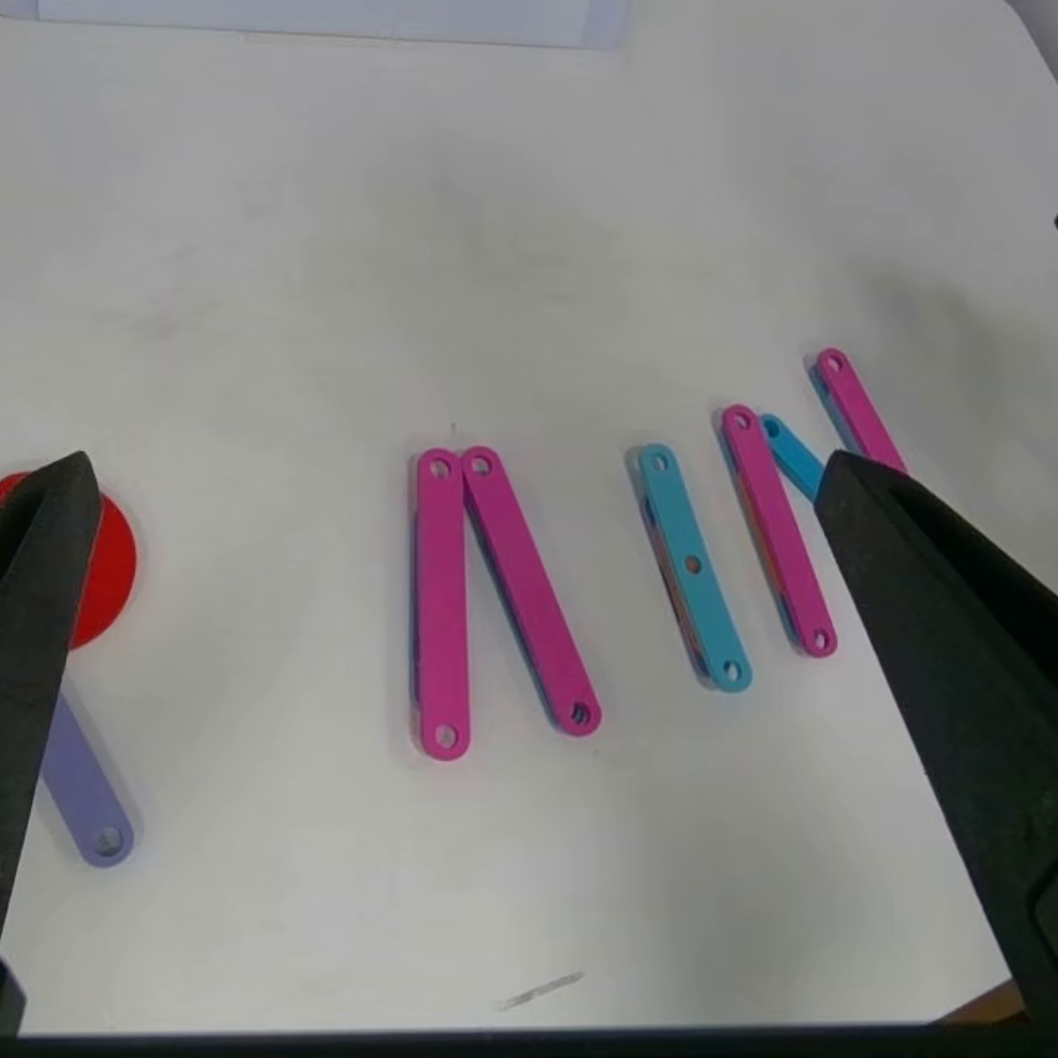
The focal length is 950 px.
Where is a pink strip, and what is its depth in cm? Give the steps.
Pixel: (764, 501)
Endpoints: (731, 406), (821, 656)
Size in the image = √((821 − 731)² + (656 − 406)²) = 266 px
True size ≈ 12.9 cm
Depth = focal length × true size ÷ size in the image = 950 × 12.9 ÷ 266 = 46.1 cm
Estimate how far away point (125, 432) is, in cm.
37.4
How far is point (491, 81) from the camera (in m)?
0.512
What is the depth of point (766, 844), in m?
0.403
